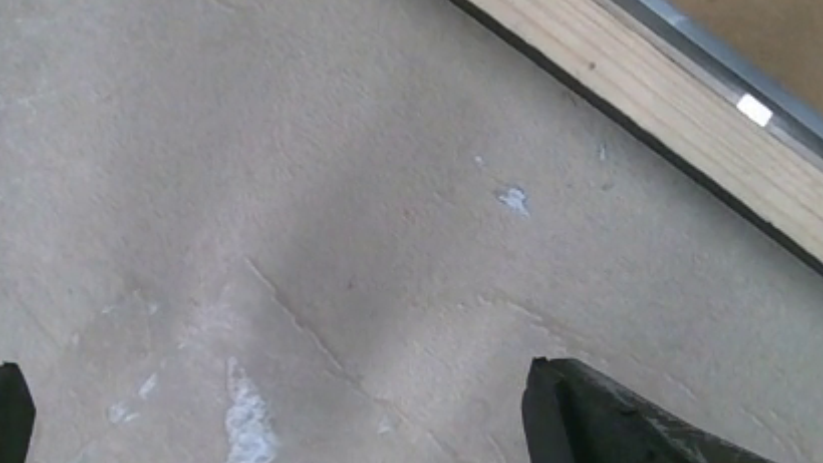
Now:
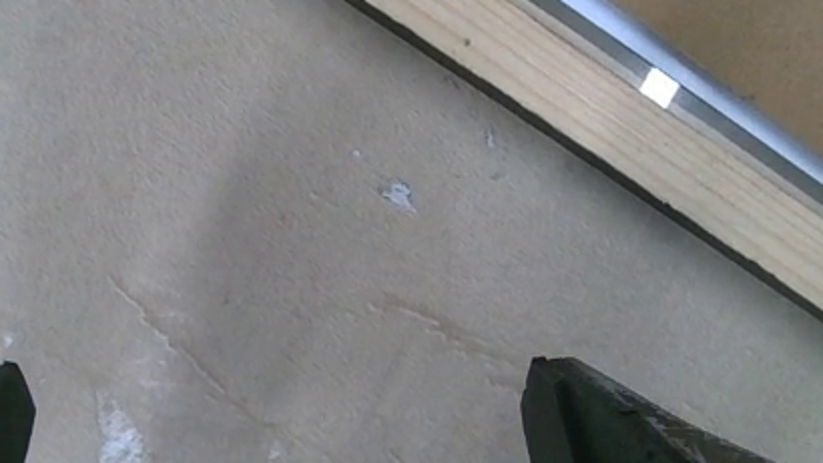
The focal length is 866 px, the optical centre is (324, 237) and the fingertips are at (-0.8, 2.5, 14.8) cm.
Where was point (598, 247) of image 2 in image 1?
[697, 258]
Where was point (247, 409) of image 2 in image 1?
[362, 386]
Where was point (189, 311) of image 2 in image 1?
[316, 293]
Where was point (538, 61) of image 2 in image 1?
[658, 85]
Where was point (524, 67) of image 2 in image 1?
[644, 90]
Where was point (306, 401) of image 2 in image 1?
[415, 382]
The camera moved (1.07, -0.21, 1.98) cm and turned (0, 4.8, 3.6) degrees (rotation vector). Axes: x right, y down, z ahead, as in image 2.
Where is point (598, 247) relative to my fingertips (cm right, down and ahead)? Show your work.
Match in image 1: (697, 258)
Lens distortion: small, but the shift is too small to rely on once the turn is undone
Depth: about 18.9 cm
Right of the camera = (x - centre x) * depth / focal length = (598 - 324) * 18.9 / 866 = 6.0 cm
Down from the camera = (y - centre y) * depth / focal length = (247 - 237) * 18.9 / 866 = 0.2 cm
From the fingertips = (right, down, depth) - fingertips = (6.0, 0.2, 18.9) - (-0.8, 2.5, 14.8) = (6.8, -2.3, 4.1) cm
Between the fingers? no
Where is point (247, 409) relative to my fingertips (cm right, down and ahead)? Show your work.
Match in image 1: (362, 386)
Lens distortion: small
Corrected for the turn = (362, 386) rotated by (0, -4.8, -3.6) degrees = (299, 386)
Shift in x = 299 - 247 = 52 px
Pixels from centre = 299 - 324 = -25 px
Depth = (focal length * move right - pixels from centre * move ahead) / shift = (866 * 1.07 - (-25) * 1.98) / 52 = (926.62 - (-49.5)) / 52 = 976.12 / 52 = 18.8 cm
Right of the camera = (x - centre x) * depth / focal length = (247 - 324) * 18.8 / 866 = -1.7 cm
Down from the camera = (y - centre y) * depth / focal length = (409 - 237) * 18.8 / 866 = 3.7 cm
From the fingertips = (right, down, depth) - fingertips = (-1.7, 3.7, 18.8) - (-0.8, 2.5, 14.8) = (-0.9, 1.2, 4.0) cm
Between the fingers? no
